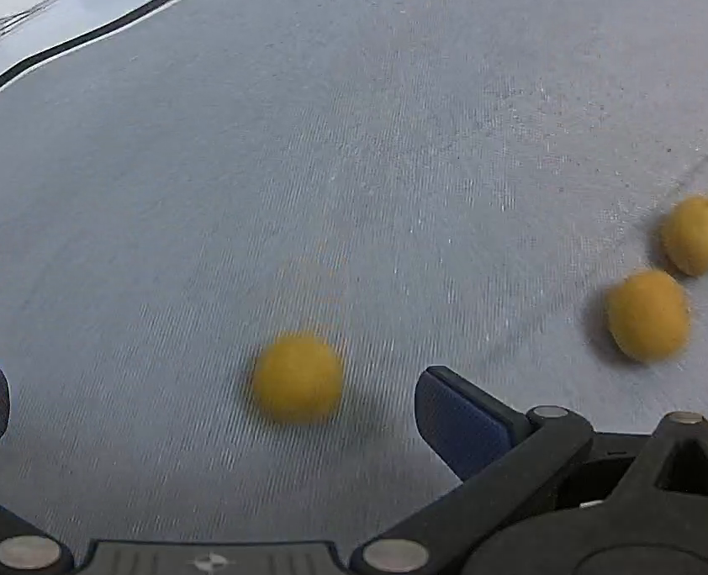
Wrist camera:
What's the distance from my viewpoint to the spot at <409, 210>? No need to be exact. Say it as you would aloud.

eight inches

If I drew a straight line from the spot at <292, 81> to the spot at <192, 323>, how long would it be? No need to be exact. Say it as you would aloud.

four inches

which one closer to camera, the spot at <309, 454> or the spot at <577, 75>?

the spot at <309, 454>

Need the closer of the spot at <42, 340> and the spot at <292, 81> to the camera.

the spot at <42, 340>

